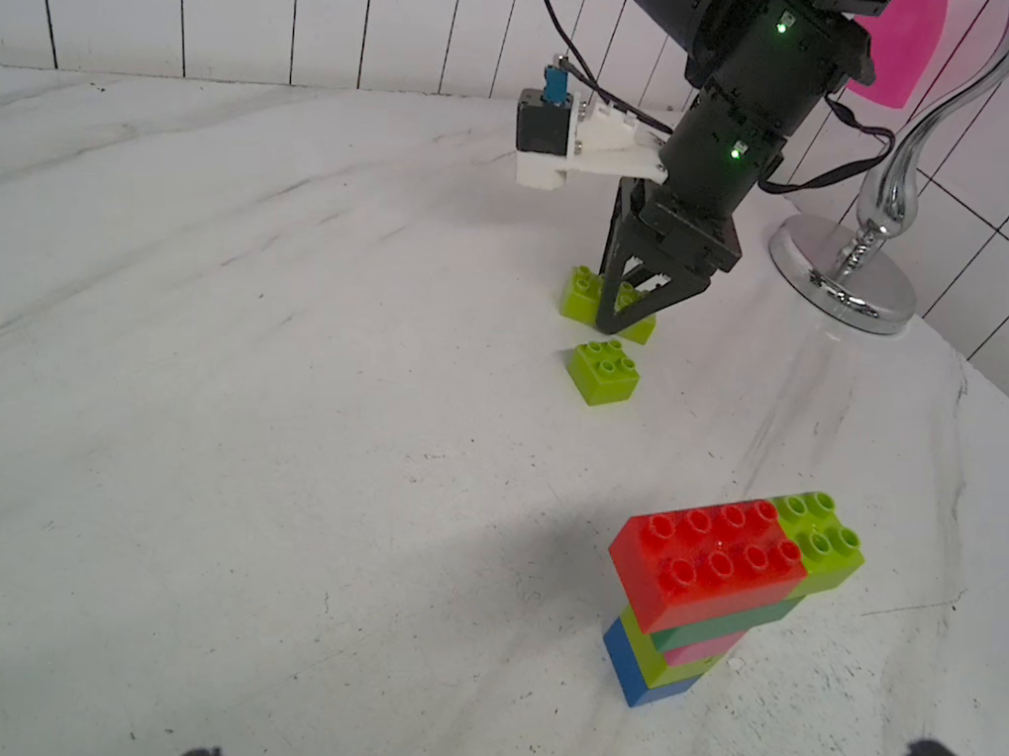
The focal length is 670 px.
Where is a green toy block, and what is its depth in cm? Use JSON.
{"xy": [603, 372], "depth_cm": 38.9}
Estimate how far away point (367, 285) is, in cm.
39.1
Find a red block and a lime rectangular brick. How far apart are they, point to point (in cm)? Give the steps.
Red block: pixel (708, 561), depth ≈ 22.9 cm
Lime rectangular brick: pixel (827, 541), depth ≈ 25.5 cm
Difference across the image ≈ 5.2 cm
Depth difference = 25.5 - 22.9 = 2.6 cm
Straight-line distance = √(difference across the image² + depth difference²) = √(5.2² + 2.6²) = 5.8 cm
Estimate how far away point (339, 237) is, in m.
0.41
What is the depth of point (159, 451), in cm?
27.8
